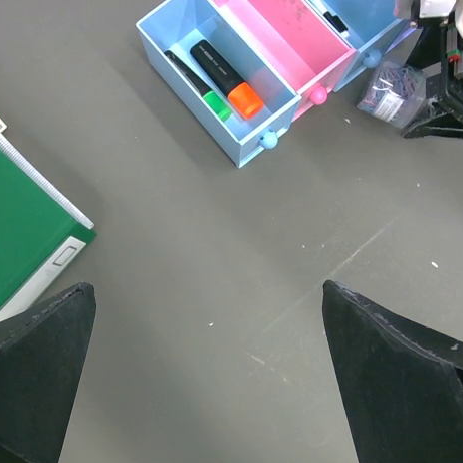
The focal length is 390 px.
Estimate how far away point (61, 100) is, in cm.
45.4
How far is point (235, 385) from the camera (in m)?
0.406
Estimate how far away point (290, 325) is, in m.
0.414
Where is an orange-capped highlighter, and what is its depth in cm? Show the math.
Pixel: (220, 70)
Opposite edges: (197, 43), (255, 113)
Size in the image = sqrt((255 - 197)^2 + (113 - 43)^2) = 91 px
Actual size ≈ 10.5 cm
Distance = focal length * actual size / size in the image = 390 * 10.5 / 91 = 45.0 cm
